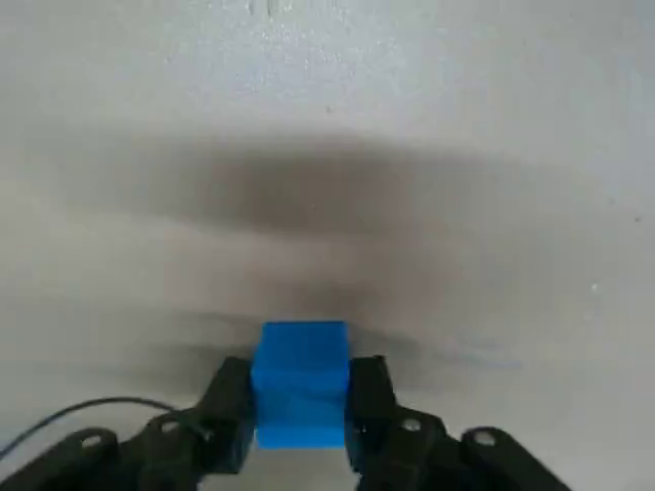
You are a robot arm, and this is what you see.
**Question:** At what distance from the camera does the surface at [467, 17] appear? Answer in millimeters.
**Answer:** 131 millimetres

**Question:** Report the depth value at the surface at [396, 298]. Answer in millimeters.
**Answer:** 164 millimetres

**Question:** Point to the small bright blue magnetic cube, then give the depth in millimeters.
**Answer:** [299, 384], 124 millimetres

